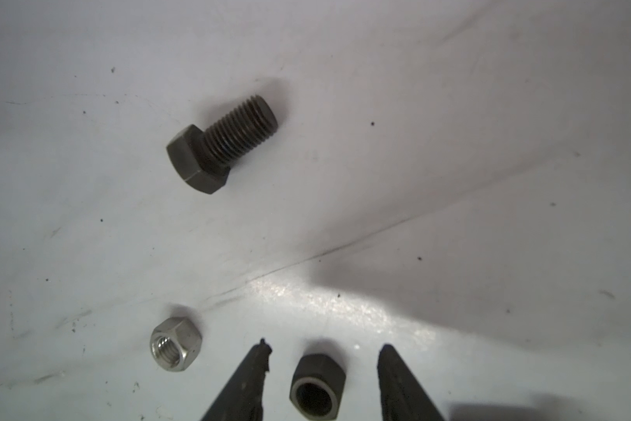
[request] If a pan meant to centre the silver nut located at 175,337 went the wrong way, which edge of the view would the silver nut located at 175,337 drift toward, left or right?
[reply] Left.
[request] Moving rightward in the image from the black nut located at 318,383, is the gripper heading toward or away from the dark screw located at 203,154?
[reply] Away from.
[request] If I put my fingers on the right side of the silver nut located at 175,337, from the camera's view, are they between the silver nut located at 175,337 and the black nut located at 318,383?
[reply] Yes.
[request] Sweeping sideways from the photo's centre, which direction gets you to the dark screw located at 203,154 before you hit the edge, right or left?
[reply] Left.
